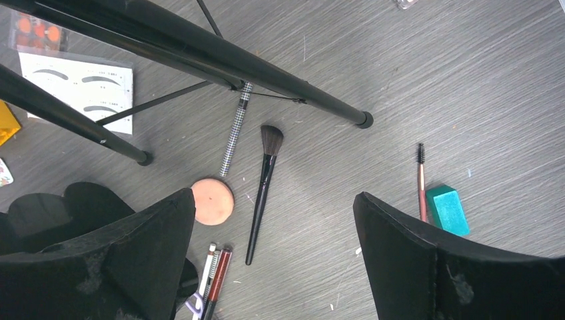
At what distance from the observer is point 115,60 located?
35.3cm

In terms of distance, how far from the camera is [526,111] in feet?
0.98

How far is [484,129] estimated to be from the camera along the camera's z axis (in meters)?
0.31

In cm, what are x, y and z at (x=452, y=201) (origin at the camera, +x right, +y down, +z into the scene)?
(18.1, 4.0, 29.8)

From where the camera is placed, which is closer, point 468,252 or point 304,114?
point 468,252

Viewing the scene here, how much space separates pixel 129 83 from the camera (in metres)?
0.35

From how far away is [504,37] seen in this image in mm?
292

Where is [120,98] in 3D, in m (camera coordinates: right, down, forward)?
(-0.198, -0.081, 0.356)

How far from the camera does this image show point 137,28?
0.09 m

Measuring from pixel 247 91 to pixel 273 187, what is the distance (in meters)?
0.12

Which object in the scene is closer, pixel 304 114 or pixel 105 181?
pixel 304 114

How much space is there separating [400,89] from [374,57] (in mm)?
44

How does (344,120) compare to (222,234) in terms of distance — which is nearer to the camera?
(344,120)

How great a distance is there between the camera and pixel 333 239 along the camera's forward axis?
348 millimetres

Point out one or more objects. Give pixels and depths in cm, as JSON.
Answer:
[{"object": "round peach sponge", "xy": [212, 200], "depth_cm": 35.0}, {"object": "teal block", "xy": [448, 208], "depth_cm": 30.0}, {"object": "black brush", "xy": [262, 190], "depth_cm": 34.1}, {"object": "spoolie", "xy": [421, 180], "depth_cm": 32.1}]

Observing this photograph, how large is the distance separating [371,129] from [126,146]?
0.849ft

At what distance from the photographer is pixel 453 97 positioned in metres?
0.31

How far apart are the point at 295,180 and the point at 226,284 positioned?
0.550ft
